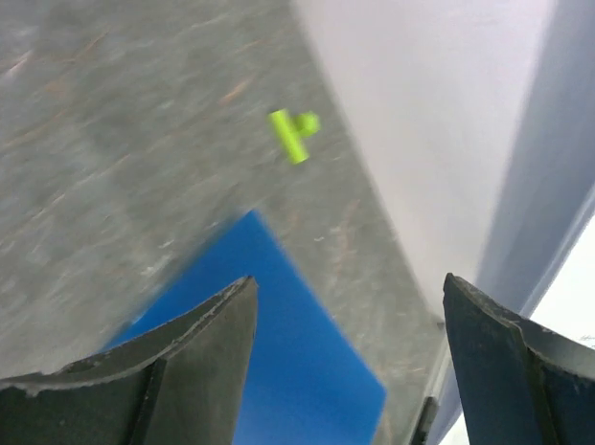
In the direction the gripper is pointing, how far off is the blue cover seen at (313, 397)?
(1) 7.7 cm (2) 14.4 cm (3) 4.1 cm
1
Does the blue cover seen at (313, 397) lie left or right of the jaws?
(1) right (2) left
2
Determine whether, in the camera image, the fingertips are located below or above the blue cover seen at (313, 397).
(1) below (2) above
2
